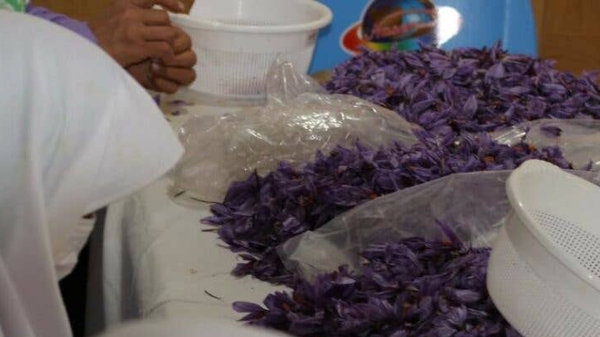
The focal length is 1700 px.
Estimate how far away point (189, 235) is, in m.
2.04
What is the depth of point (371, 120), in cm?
214.6
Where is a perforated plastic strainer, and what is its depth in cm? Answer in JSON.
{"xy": [592, 269], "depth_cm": 175.9}
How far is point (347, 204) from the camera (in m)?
1.98
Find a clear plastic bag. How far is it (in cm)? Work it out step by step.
Position in the image: (279, 134)
Opposite edges: (175, 168), (396, 113)
Span in pixels = √((396 − 175)² + (168 − 113)²) = 228 px
Physical span ≈ 29.0 cm
Depth = focal length × physical span / span in pixels = 1700 × 29.0 / 228 = 216.2 cm
